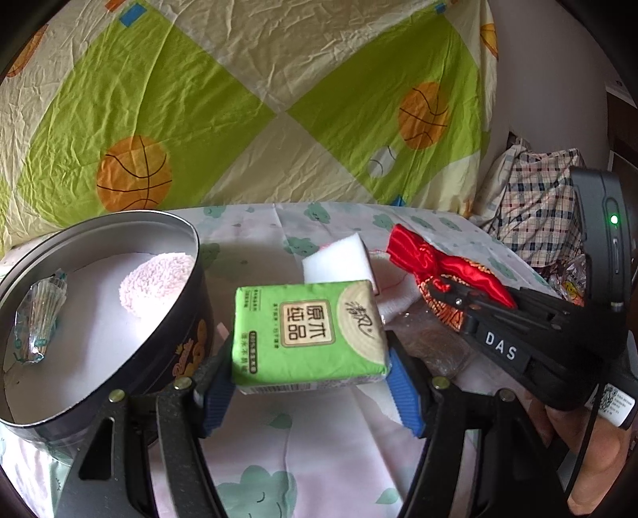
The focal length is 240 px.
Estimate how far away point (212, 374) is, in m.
0.079
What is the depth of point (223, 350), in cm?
9.3
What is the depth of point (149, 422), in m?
0.059
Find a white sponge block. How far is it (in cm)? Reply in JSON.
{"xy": [344, 259], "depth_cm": 19.8}
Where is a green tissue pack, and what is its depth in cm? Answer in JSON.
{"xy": [300, 337], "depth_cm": 9.8}
